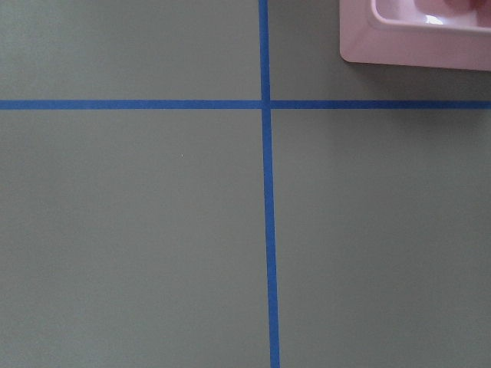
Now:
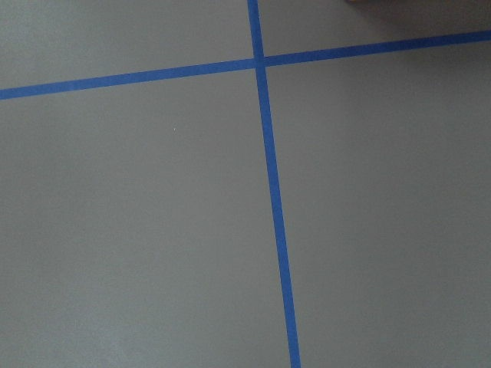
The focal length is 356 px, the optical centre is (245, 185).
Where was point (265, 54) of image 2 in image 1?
[272, 98]
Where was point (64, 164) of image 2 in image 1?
[67, 178]
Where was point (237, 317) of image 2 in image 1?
[223, 344]
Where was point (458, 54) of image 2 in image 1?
[435, 117]
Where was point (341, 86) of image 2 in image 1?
[336, 133]
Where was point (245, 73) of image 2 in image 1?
[252, 112]
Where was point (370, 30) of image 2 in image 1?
[364, 88]
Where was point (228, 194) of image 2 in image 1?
[225, 222]
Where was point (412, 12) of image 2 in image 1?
[399, 78]
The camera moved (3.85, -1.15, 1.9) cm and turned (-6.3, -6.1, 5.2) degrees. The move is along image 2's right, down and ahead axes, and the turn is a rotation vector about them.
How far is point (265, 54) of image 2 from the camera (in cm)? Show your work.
Match in image 1: (272, 98)
Lens distortion: small
Without the rotation = (272, 98) rotated by (6.3, 6.1, -5.2) degrees = (302, 50)
Shift in x = 302 − 265 = 37 px
Pixels from centre = 302 − 245 = 57 px
Depth = (focal length × move right − pixels from centre × move ahead) / shift = (356 × 3.85 − 57 × 1.9) / 37 = (1370.6 − 108.3) / 37 = 1262.3 / 37 = 34.1 cm
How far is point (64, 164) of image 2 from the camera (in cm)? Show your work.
Match in image 1: (67, 178)
Lens distortion: small
Without the rotation = (67, 178) rotated by (6.3, 6.1, -5.2) degrees = (110, 154)
Shift in x = 110 − 64 = 46 px
Pixels from centre = 110 − 245 = -135 px
Depth = (focal length × move right − pixels from centre × move ahead) / shift = (356 × 3.85 − (-135) × 1.9) / 46 = (1370.6 − (-256.5)) / 46 = 1627.1 / 46 = 35.4 cm
